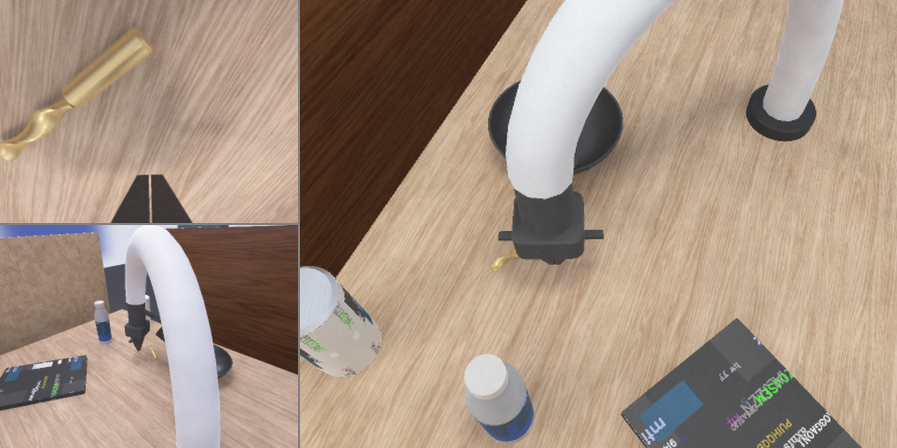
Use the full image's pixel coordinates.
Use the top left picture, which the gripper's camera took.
[request] How far does the camera sit from the point at column 58, row 168, in m? Digits only.
[reply] 0.127
[request] Which object has the greater depth, the point at column 10, row 131 or the point at column 262, row 12?
[reply] point at column 10, row 131
[request] What's the camera's distance to the point at column 267, row 79, in m? Digits only.
[reply] 0.102
